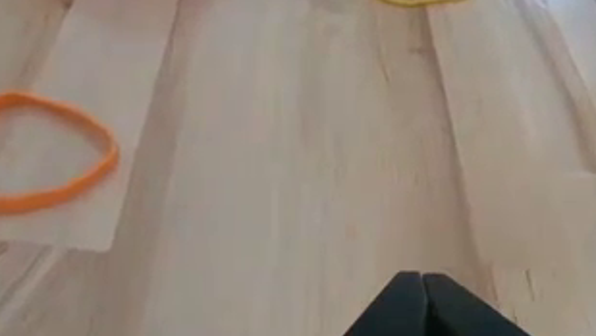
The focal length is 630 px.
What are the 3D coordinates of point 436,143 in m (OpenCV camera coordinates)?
(0.066, -0.011, 0.290)

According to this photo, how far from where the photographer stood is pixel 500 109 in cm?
31.9

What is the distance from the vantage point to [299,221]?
0.244 metres

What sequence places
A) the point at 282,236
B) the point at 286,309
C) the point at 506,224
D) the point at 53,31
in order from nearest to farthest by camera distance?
the point at 286,309 → the point at 282,236 → the point at 506,224 → the point at 53,31

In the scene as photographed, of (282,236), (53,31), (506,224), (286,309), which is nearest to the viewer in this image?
(286,309)

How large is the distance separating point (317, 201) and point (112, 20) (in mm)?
135

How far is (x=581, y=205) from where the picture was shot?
0.919 ft

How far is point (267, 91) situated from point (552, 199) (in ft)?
0.463

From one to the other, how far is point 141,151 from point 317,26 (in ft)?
0.425

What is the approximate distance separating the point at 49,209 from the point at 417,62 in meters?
0.197

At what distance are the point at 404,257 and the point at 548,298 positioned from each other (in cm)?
6.1

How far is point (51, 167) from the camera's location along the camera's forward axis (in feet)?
0.788

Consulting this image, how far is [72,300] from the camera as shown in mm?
205

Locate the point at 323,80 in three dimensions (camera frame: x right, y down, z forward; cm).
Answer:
(1.3, -4.2, 30.6)

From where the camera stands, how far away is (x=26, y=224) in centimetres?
22.2

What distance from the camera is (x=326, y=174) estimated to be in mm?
264

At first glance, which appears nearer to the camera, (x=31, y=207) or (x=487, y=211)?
(x=31, y=207)

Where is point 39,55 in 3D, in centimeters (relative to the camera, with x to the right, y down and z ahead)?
(-10.8, -4.8, 28.1)

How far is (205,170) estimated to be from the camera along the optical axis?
0.252 metres

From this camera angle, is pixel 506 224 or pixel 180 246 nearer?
pixel 180 246

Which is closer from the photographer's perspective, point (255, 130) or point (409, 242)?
point (409, 242)

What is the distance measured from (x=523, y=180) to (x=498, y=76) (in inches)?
3.15

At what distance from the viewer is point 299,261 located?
0.757 feet
